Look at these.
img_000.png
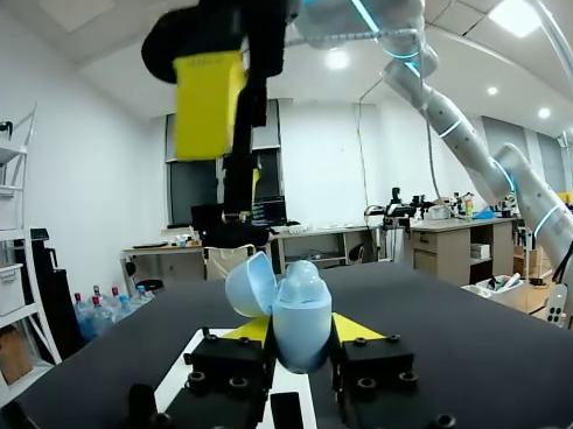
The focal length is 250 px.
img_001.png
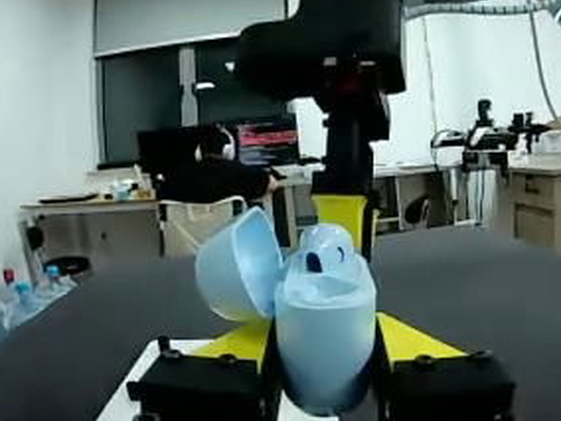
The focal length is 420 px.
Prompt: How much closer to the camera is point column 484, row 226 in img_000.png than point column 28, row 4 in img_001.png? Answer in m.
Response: 0.61 m.

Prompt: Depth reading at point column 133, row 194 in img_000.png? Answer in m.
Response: Approx. 2.59 m.

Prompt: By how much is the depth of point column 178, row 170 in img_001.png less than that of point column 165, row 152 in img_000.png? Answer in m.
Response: 1.02 m.

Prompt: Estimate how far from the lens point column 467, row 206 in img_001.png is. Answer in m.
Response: Approx. 2.46 m.

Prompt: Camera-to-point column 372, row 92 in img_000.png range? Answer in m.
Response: Approx. 2.75 m.

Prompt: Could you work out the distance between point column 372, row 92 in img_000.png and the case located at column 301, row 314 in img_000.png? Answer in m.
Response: Approx. 3.30 m.

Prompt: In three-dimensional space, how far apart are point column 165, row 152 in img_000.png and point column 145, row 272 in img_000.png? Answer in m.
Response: Approx. 1.60 m.

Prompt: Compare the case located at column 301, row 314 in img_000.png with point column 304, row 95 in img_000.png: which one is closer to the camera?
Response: The case located at column 301, row 314 in img_000.png.

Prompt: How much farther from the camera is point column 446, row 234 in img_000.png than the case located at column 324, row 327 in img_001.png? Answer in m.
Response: 1.49 m.

